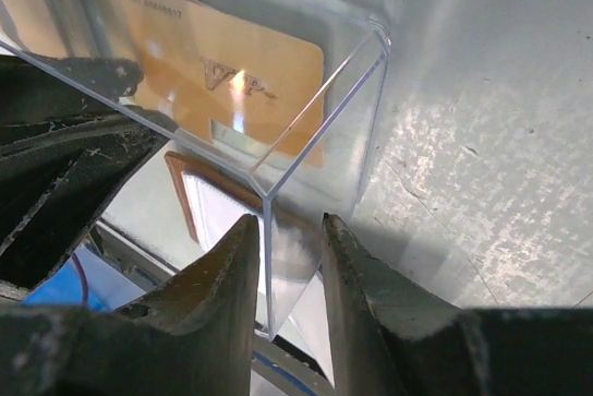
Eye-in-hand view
What is the forward (approach-axis) distance from the jaw tips to the gold card at (231, 72), in m? Format: JSON Answer: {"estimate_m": 0.053}
Do I correct left or right to get aligned with the gold card at (231, 72)? Format: JSON Answer: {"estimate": "left"}
